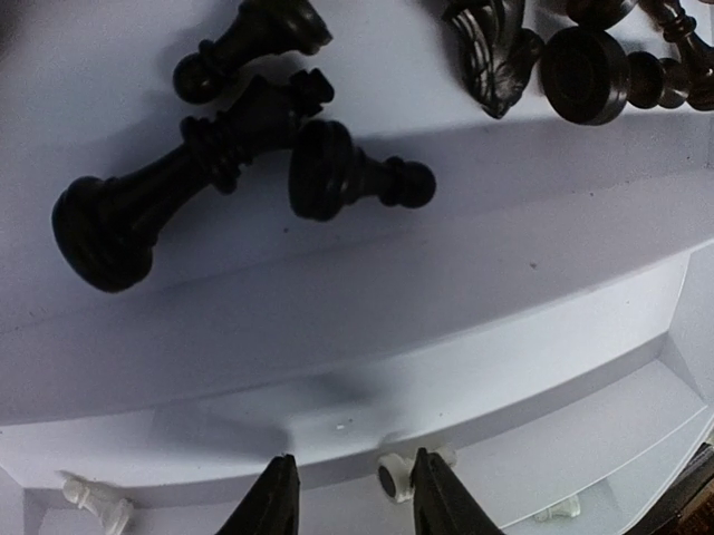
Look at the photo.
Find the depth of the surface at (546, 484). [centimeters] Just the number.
9.7

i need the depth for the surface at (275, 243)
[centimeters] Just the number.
6.8

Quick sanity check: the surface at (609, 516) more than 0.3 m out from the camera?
No.

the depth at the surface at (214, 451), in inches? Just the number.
3.7

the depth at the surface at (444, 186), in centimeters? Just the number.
6.9

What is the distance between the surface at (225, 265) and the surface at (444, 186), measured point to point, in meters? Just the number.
0.043

